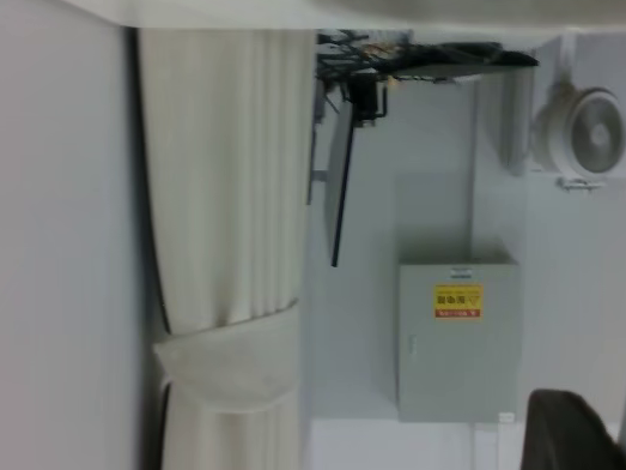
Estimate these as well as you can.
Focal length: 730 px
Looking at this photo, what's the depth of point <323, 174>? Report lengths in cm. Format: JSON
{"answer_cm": 214.5}

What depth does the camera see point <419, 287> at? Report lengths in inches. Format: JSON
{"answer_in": 138.3}

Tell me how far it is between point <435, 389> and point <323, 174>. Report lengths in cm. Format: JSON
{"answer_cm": 176.7}

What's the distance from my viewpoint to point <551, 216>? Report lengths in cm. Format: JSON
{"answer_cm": 342.5}

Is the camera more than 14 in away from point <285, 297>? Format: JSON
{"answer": true}

